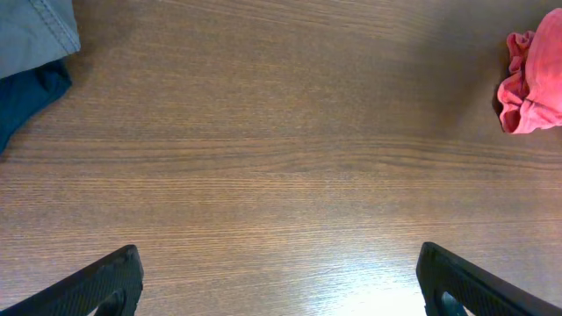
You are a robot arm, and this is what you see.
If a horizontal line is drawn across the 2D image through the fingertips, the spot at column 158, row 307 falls below it.
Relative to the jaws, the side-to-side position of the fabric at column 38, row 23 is 17.6 cm to the left.
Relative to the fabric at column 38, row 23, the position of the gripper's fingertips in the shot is lower.
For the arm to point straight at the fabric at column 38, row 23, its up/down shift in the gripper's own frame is 7.0 cm up.
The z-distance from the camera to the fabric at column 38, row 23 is 20.4 cm.
